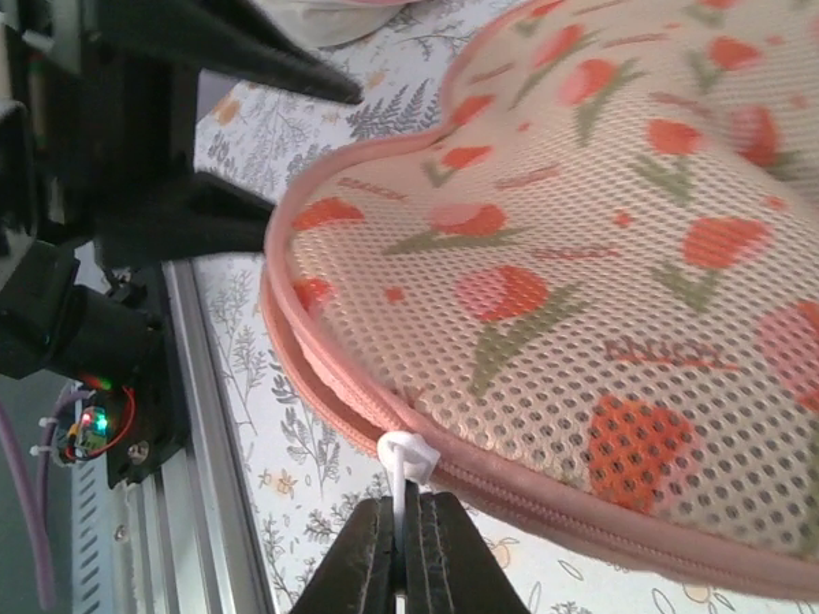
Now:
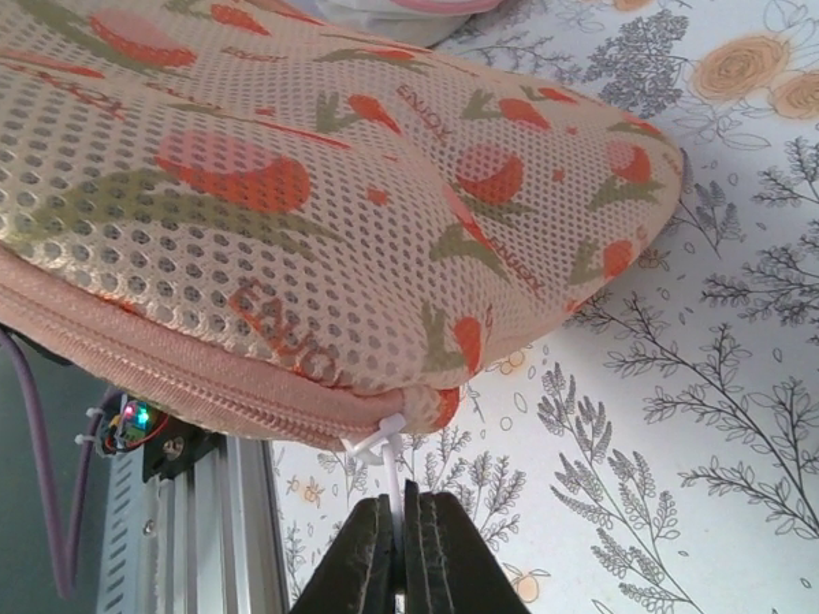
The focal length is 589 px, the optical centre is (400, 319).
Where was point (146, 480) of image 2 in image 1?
[113, 487]
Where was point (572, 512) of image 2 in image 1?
hidden
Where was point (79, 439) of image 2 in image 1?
[35, 451]
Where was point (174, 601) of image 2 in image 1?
[154, 602]
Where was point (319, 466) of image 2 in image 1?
[289, 459]
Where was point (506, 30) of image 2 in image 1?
[441, 19]
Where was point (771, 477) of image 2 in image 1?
hidden
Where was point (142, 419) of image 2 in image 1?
[102, 425]
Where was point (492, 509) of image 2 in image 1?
hidden
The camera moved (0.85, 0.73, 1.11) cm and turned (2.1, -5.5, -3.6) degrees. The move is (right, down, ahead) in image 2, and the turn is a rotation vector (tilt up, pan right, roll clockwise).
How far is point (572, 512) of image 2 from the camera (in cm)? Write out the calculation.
Same point in image 1: hidden, so can't triangulate
Depth by eye ≈ 22.5 cm
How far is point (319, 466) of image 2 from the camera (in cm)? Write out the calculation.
Same point in image 1: (289, 459)
Lens distortion: small
With the camera's turn undone = (289, 459) rotated by (-2.1, 5.5, 3.6) degrees = (337, 474)
Disparity in x = 337 - 319 = 18 px
Pixels from centre = 337 - 400 = -63 px
Depth = (focal length · move right - pixels from centre · move ahead) / disparity = (589 · 0.85 - (-63) · 1.11) / 18 = (500.65 - (-69.93)) / 18 = 570.58 / 18 = 31.7 cm
